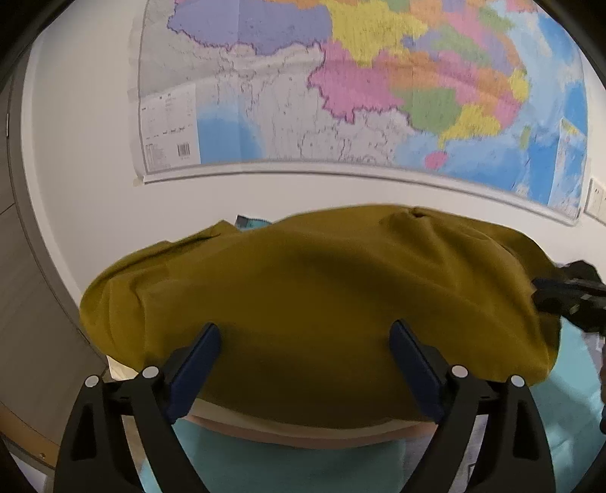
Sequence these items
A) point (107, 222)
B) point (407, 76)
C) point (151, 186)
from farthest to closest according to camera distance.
point (107, 222) → point (151, 186) → point (407, 76)

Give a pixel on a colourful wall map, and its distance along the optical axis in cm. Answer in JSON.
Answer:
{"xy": [360, 83], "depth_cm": 23.1}

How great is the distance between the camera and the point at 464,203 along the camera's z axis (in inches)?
11.59

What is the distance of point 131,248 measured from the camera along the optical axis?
43.6 cm

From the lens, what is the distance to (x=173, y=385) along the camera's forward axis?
0.210 feet

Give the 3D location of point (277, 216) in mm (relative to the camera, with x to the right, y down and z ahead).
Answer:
(-40, -65, 355)

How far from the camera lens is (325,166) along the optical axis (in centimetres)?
30.3

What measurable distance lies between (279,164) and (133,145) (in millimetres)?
281

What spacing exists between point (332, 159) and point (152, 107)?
1.016 ft

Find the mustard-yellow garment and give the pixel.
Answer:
[322,303]

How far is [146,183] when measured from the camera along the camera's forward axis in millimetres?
343

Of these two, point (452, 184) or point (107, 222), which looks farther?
point (107, 222)

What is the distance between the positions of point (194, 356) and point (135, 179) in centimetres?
41.9

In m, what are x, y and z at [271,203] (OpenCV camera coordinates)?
(-0.049, -0.084, 0.344)

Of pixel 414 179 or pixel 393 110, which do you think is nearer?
pixel 393 110

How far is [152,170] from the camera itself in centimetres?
32.8

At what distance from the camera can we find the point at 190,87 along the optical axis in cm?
24.8

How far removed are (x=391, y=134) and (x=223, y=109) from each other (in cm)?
23.3

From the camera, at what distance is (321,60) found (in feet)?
0.719
